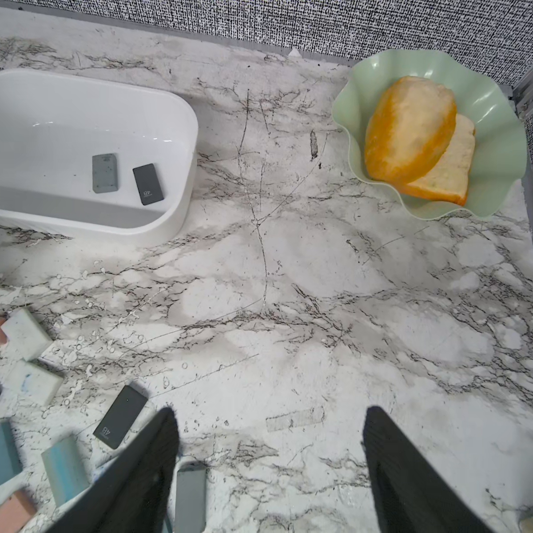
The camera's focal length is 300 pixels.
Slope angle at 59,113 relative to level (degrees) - 79 degrees
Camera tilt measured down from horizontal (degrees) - 71 degrees
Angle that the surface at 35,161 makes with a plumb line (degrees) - 87 degrees
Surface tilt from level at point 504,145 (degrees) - 39 degrees
